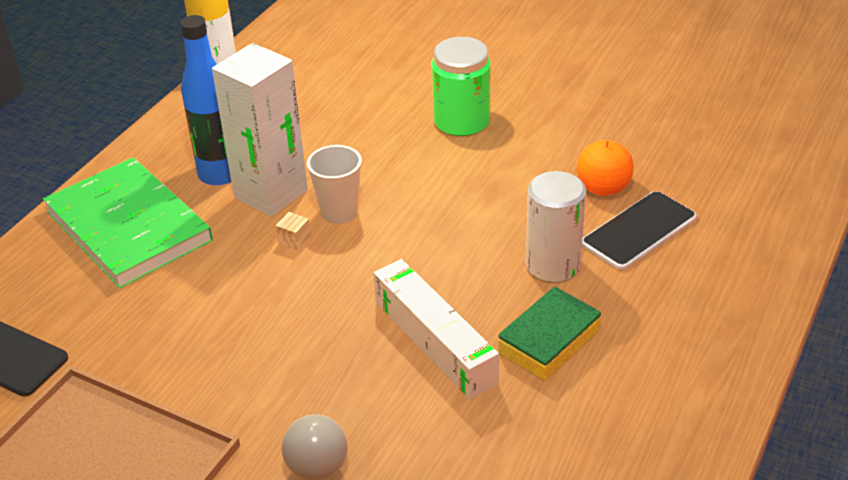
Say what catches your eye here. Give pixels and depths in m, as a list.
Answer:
- can [555, 226]: 1.364 m
- block [293, 231]: 1.466 m

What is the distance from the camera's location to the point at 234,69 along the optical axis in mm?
1430

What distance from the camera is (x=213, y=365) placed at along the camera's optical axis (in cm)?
134.1

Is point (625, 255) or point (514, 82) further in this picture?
point (514, 82)

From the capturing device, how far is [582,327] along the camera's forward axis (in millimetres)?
1326

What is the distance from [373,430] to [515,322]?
0.665ft

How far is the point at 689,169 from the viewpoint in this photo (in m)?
1.582

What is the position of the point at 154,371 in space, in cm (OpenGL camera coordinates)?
(-30.1, -14.7, -133.7)

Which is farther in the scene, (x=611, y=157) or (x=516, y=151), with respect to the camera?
(x=516, y=151)

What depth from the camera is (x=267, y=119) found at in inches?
57.07

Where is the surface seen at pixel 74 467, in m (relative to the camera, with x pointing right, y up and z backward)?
(-0.360, -0.234, -1.234)

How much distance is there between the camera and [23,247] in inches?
59.24

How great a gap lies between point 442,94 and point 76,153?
70.58 inches

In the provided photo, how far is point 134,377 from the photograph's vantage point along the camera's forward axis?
4.367ft

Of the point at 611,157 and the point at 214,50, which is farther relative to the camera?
the point at 214,50

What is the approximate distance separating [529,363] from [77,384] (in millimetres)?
498

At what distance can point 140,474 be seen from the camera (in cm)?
122.5

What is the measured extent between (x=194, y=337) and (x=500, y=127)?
1.778ft
